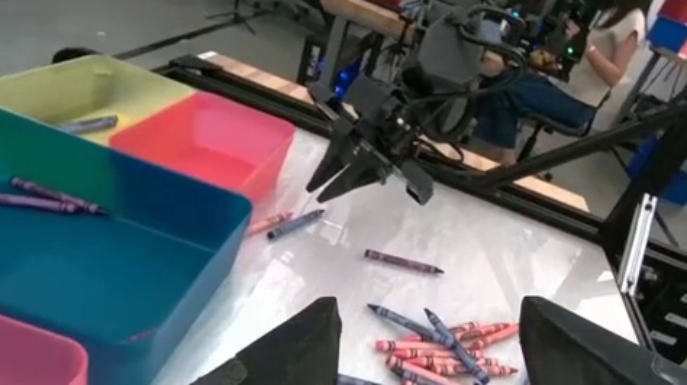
To grasp the pink tray located at 0,369, the jaws have to slide left.
On the wrist cam picture, the blue crayon located at 442,329 is away from where the fingers aim, vertically, by 7 inches down.
The axial distance from the jaws to the pink tray located at 0,369 is 5 inches.
In the wrist camera image, pointing straight at the pink tray located at 0,369 requires the gripper to move down.
Counting only the direction the gripper points, the blue crayon located at 442,329 is ahead of the jaw tips by 12 inches.
